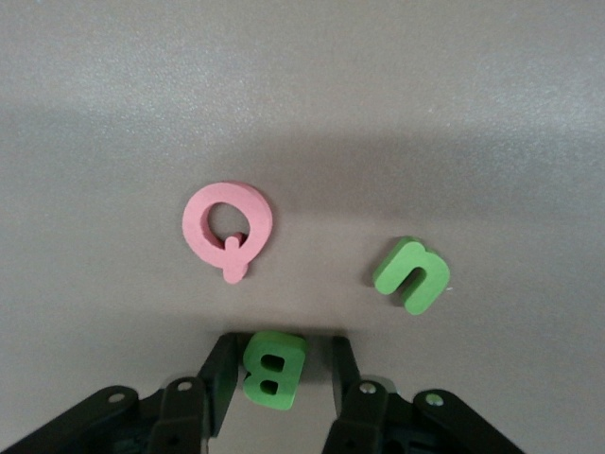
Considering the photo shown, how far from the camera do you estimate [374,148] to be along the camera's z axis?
0.443 feet

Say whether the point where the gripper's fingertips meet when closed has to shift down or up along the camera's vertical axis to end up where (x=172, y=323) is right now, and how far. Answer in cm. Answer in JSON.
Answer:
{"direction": "up", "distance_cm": 2.3}

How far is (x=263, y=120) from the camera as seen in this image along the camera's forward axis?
0.134 meters

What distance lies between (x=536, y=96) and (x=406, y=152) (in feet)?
0.160

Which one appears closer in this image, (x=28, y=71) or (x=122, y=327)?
(x=28, y=71)

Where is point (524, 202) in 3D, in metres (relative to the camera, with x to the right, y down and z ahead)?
(0.083, -0.011, 0.138)

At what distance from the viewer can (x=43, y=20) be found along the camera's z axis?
0.129 metres

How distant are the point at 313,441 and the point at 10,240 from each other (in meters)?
0.158

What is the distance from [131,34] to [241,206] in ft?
0.235

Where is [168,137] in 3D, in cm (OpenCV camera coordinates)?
(-5.1, -3.5, 13.7)

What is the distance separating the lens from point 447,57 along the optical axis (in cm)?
12.6

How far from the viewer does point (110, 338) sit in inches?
6.30

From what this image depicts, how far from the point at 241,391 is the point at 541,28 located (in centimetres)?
18.2

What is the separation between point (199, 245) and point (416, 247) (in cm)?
8.1

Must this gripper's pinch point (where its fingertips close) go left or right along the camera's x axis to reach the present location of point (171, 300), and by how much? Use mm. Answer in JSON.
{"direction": "left", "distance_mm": 46}

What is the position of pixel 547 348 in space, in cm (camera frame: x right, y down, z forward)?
(10.2, 4.9, 15.3)

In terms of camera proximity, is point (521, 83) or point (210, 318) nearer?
point (521, 83)

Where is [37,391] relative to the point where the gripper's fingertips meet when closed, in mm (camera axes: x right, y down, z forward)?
(-114, 12, 4)

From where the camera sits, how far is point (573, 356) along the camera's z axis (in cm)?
15.3

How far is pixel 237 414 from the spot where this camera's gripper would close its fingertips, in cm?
3.1

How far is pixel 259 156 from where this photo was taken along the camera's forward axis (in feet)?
0.451

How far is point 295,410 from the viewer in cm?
16.6

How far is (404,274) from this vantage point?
0.138 m

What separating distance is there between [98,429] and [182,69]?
0.117 meters
